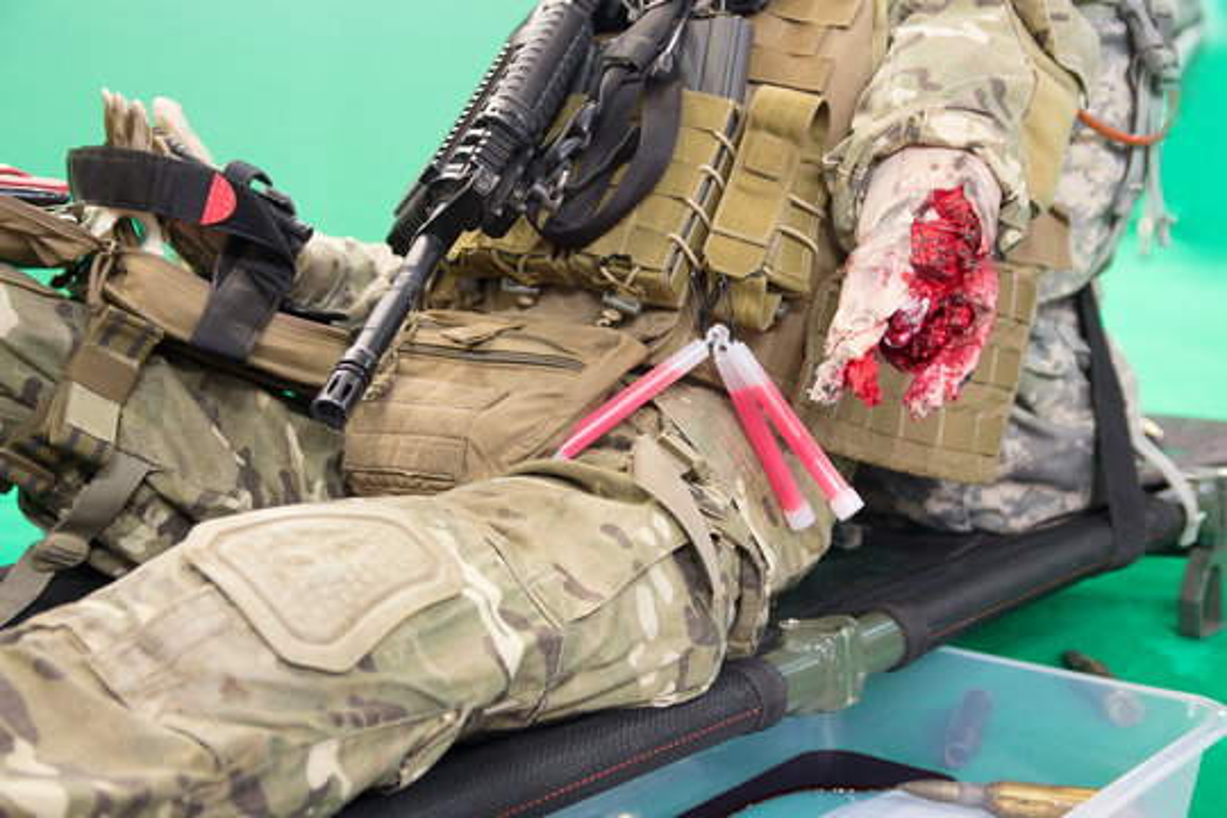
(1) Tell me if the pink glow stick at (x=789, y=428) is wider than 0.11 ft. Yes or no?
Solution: no
